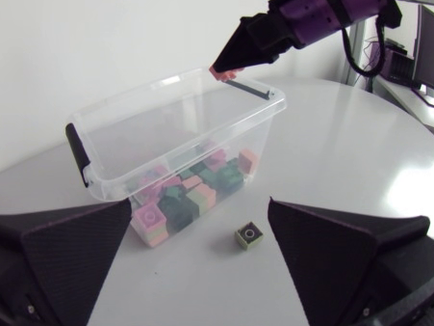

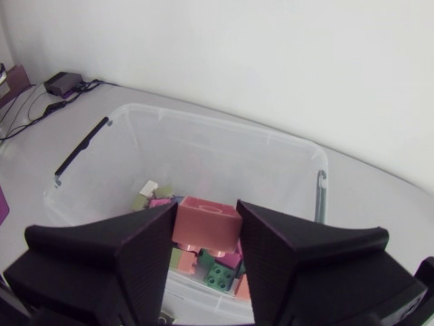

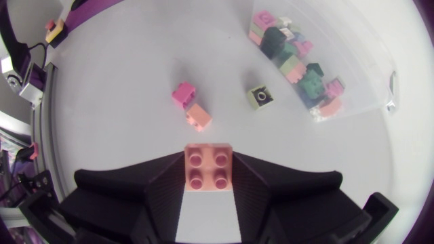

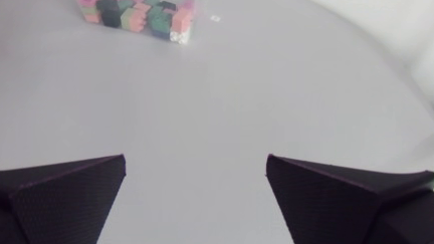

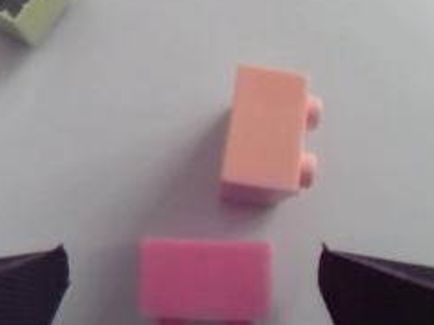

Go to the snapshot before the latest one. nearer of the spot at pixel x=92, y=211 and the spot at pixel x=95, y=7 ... the spot at pixel x=92, y=211
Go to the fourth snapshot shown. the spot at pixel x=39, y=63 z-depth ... 12.9 in
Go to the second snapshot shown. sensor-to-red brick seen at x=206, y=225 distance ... 3.7 in
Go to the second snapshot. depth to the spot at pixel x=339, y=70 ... 13.1 in
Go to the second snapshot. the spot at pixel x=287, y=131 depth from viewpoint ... 19.9 in
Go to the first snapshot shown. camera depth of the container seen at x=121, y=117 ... 12.5 in
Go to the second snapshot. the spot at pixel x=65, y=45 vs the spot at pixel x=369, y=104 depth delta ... 11.7 in
